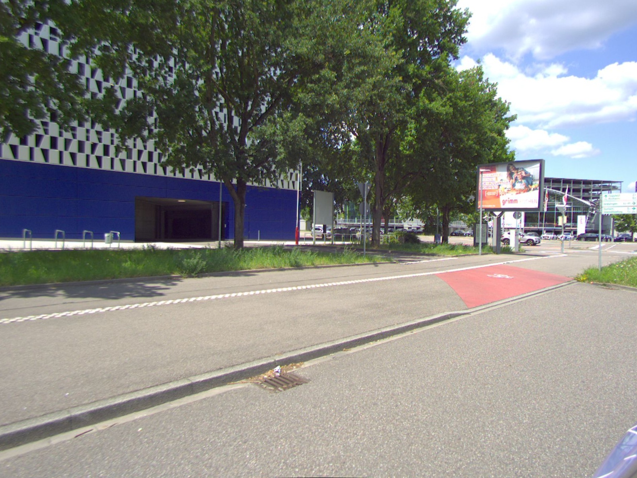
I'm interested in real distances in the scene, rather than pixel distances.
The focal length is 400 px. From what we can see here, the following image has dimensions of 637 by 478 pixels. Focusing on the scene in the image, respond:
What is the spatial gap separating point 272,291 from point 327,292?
3.87ft

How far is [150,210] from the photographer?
36.4 meters

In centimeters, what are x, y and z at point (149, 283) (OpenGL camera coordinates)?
(-384, -96, -902)

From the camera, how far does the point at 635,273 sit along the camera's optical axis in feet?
41.1

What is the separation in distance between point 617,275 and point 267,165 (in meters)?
14.4

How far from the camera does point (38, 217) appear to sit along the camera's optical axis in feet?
75.3

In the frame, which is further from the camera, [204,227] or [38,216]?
[204,227]

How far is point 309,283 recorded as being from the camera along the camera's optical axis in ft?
32.5

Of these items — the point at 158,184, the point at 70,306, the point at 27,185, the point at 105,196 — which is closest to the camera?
the point at 70,306

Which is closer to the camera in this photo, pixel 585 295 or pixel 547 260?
pixel 585 295

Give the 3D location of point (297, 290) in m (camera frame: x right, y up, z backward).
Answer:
(-0.46, -1.10, -8.87)

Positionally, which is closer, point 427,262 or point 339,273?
point 339,273

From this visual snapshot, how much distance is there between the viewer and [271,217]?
36.0m

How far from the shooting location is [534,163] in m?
22.1

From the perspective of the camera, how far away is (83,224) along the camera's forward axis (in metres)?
24.7

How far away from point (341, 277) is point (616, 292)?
24.8ft

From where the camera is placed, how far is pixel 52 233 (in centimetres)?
2349

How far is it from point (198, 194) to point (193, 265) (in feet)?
70.3

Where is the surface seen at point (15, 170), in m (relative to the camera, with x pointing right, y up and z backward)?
(-16.81, 3.66, -22.10)

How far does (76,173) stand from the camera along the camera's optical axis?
79.8 feet

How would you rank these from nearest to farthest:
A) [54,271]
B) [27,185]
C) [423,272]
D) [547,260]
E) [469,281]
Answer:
[54,271] < [469,281] < [423,272] < [547,260] < [27,185]

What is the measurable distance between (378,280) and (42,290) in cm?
769

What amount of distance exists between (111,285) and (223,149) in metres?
9.66
